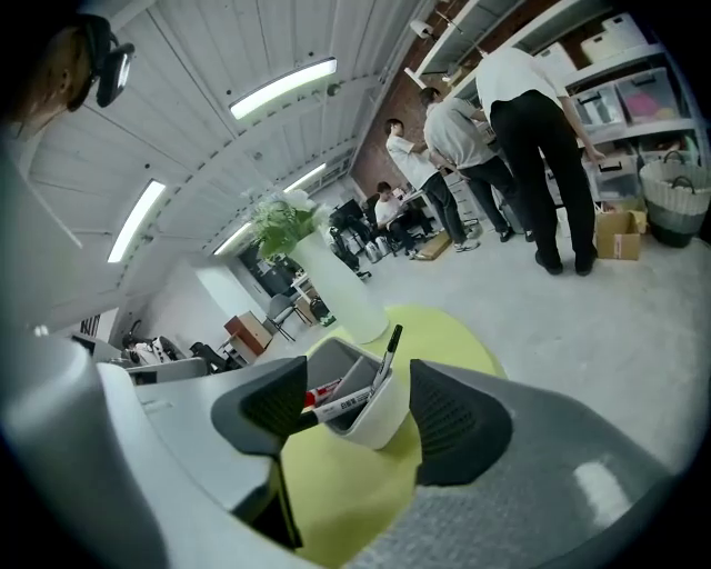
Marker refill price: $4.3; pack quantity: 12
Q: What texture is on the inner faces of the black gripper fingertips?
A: A grid of small bumps or ridges
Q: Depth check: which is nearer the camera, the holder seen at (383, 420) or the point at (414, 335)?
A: The holder seen at (383, 420)
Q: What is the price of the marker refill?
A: $4.3
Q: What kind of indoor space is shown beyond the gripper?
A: An office or workshop
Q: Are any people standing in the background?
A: Yes, several people are standing
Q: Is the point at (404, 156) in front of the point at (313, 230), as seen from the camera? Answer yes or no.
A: No
